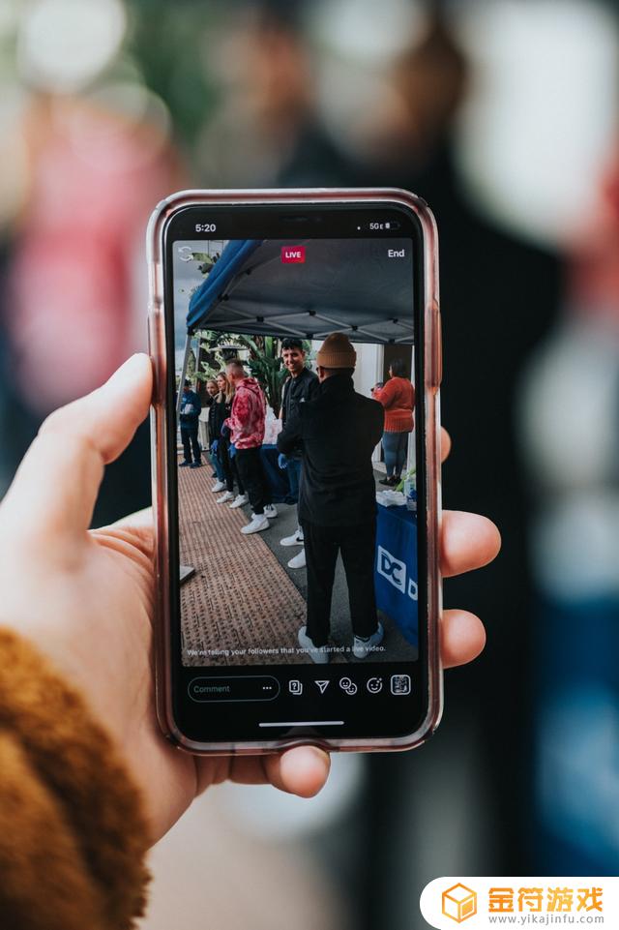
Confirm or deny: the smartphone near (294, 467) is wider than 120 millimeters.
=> No.
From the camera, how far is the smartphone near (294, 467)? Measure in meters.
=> About 0.221 meters.
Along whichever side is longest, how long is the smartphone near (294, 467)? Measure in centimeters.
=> About 15.2 centimeters.
